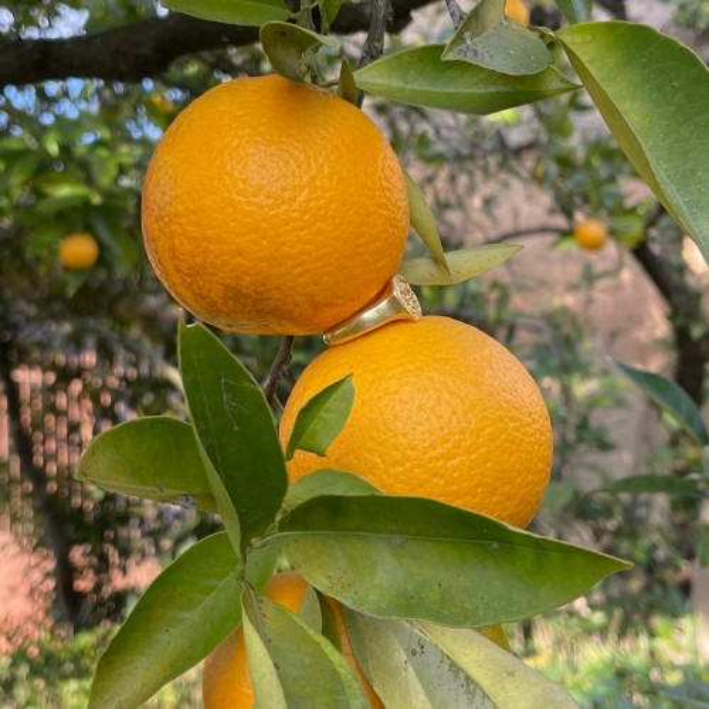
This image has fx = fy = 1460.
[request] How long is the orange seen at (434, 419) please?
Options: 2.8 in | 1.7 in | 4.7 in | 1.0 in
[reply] 2.8 in
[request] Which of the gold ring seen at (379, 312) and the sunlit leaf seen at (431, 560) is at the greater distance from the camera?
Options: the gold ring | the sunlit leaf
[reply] the gold ring
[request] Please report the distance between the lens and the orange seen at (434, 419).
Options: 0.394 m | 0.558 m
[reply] 0.394 m
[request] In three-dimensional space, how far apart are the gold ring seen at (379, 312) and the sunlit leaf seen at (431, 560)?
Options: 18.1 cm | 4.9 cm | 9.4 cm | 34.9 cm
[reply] 9.4 cm
